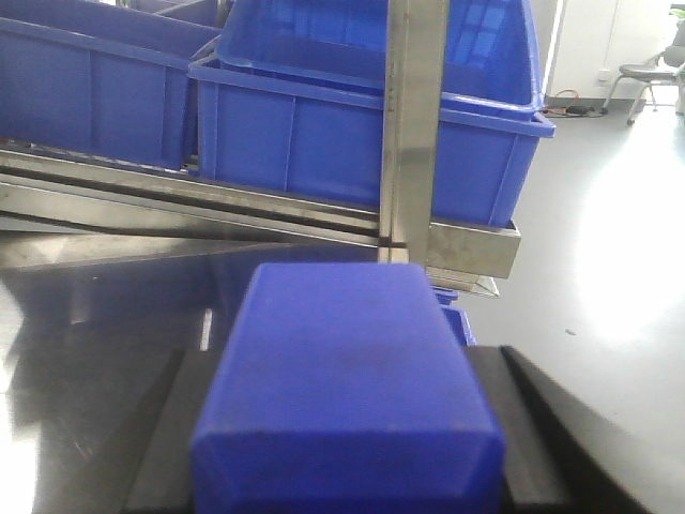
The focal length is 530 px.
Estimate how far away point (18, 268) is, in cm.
60.8
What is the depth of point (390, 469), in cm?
7.0
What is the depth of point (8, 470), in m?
0.355
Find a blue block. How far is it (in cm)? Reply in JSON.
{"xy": [346, 407], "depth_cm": 7.3}
